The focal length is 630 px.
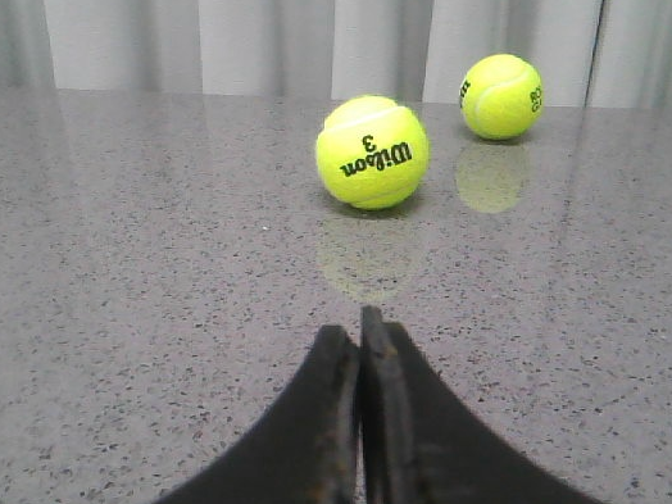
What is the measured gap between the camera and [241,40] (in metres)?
0.61

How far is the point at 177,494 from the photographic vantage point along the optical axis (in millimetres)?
65

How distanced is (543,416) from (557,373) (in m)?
0.03

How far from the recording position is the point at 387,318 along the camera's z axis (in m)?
0.27

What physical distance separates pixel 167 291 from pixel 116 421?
8.4cm

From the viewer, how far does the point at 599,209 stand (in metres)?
0.38

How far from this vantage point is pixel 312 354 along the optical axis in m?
0.11

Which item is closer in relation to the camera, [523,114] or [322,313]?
[322,313]

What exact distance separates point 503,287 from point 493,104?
224 millimetres

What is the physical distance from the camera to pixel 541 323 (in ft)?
0.88

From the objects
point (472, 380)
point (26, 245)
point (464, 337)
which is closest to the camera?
point (472, 380)

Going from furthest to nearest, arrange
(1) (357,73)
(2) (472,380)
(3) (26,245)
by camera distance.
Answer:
(1) (357,73), (3) (26,245), (2) (472,380)

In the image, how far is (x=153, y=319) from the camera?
27.3cm

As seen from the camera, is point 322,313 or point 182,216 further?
point 182,216

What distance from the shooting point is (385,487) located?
3.45 inches

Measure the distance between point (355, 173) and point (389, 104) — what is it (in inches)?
1.81

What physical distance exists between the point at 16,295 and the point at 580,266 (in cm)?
26.8

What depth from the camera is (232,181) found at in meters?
0.42

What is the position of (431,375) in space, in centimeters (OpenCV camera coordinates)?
(1.5, 1.9, 9.7)

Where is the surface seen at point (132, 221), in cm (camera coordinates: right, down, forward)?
(-11.6, -1.8, 36.3)

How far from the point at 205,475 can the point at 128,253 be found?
0.28 metres

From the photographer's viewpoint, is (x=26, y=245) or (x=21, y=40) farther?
(x=21, y=40)

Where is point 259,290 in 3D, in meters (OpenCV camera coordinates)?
(-0.035, 0.018, 0.294)
